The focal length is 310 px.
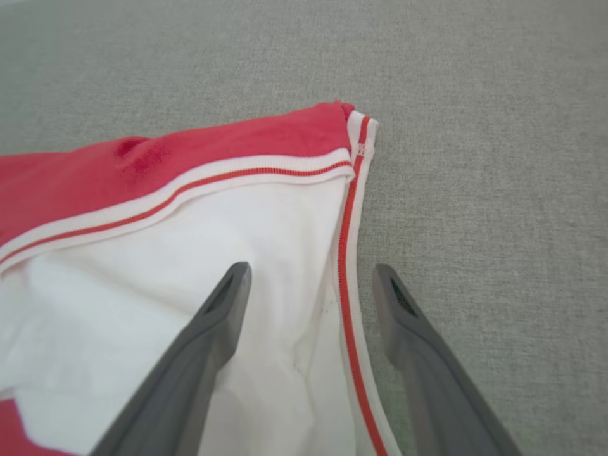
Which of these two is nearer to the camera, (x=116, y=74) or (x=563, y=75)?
(x=563, y=75)

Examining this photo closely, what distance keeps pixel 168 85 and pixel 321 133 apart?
114mm

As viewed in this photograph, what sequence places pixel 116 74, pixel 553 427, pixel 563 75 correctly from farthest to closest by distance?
pixel 116 74 > pixel 563 75 > pixel 553 427

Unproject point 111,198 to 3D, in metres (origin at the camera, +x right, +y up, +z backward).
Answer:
(-0.088, 0.013, -0.144)

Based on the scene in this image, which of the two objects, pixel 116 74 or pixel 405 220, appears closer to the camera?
pixel 405 220

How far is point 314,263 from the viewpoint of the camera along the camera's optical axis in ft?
0.401

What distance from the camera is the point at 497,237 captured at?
0.133m

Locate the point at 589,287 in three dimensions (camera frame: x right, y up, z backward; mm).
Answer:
(117, -24, -121)

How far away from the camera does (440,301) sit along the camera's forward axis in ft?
0.411

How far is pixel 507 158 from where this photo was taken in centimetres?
14.9

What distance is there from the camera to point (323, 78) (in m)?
0.183

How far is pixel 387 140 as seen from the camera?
159 millimetres

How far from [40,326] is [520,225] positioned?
0.201m

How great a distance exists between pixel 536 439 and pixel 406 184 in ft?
0.361

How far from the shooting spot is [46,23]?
0.891 feet

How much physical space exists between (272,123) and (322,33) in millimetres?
98

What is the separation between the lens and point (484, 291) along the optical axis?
0.125 meters

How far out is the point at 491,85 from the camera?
17.1 cm

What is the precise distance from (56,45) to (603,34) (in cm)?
39.7

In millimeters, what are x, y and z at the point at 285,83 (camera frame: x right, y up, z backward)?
(-11, 85, -184)

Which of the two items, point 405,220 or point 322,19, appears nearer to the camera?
point 405,220

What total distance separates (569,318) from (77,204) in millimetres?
214

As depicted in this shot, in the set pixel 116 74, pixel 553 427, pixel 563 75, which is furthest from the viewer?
pixel 116 74
